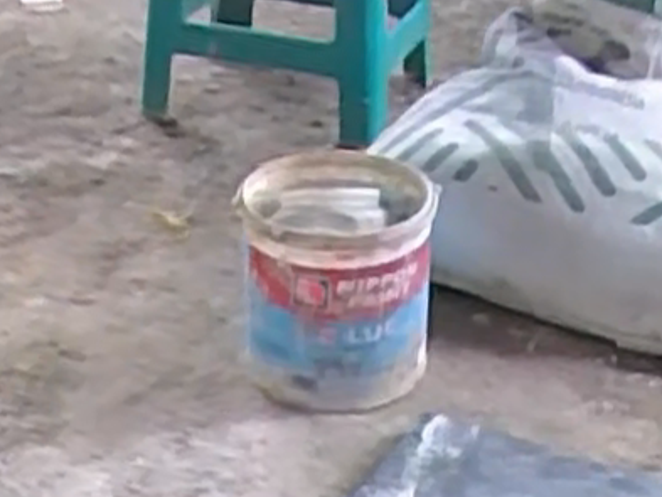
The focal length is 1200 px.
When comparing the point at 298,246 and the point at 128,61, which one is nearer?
the point at 298,246

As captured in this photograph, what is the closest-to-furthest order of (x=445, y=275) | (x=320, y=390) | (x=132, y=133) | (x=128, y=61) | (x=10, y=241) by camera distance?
(x=320, y=390) < (x=445, y=275) < (x=10, y=241) < (x=132, y=133) < (x=128, y=61)

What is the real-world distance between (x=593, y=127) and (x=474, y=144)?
0.428 ft

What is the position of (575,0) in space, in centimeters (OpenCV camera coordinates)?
(27.6, -28.0, 135.6)

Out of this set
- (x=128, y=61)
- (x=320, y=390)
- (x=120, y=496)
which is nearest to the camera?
(x=120, y=496)

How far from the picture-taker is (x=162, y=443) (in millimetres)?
1087

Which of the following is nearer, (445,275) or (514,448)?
(514,448)

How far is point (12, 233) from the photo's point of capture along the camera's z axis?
145.7 cm

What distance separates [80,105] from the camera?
186.6 centimetres

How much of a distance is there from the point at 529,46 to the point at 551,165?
20.9 centimetres

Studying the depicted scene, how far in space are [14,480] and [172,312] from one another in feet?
1.007

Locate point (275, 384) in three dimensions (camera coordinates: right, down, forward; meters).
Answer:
(-0.053, 0.131, 1.155)

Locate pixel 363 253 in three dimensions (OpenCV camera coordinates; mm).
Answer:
(28, 4, 1059)

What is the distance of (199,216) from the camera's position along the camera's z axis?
1484 millimetres

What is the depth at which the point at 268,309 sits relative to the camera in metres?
1.119

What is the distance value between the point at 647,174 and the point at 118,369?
0.574 meters

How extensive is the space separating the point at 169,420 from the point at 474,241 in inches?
14.65

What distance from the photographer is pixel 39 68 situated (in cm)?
194.4

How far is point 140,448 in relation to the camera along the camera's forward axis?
3.527 ft

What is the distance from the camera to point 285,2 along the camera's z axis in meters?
2.077

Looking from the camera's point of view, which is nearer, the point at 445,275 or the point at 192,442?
the point at 192,442

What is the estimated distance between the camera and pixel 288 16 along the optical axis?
81.89 inches

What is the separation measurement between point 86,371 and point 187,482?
204 millimetres
